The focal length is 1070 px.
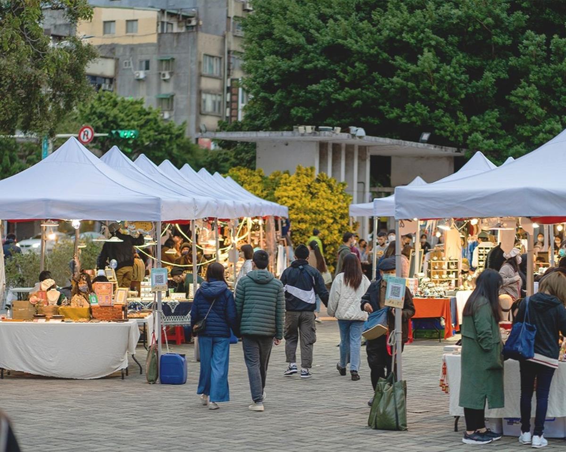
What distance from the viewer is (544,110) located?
3181cm

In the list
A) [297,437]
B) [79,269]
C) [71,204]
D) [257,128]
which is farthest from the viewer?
[257,128]

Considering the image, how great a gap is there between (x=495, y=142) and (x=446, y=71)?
2607 millimetres

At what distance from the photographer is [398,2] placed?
3444 cm

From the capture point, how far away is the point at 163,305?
1720 centimetres

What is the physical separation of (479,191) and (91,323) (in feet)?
19.1

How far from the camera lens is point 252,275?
11406 mm

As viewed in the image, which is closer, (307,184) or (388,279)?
(388,279)

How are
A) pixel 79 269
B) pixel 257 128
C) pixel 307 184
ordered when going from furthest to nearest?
pixel 257 128
pixel 307 184
pixel 79 269

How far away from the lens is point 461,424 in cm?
1072

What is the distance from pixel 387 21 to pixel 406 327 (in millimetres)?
23372

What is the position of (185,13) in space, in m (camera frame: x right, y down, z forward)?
(-6.03, -13.08, 66.19)

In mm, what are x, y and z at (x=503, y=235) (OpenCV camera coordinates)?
(4312, 184, 21000)

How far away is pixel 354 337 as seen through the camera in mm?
14016

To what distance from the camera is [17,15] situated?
2052cm

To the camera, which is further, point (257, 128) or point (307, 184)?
point (257, 128)

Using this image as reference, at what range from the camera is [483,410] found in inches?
379

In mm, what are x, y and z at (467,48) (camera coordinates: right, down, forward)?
(5805, -5589, 33844)

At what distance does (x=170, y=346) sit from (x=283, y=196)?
1294 centimetres

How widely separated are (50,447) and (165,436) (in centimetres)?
112

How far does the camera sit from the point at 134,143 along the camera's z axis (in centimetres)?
5294

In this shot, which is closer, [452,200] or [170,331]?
[452,200]

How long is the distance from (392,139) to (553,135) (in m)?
4.88
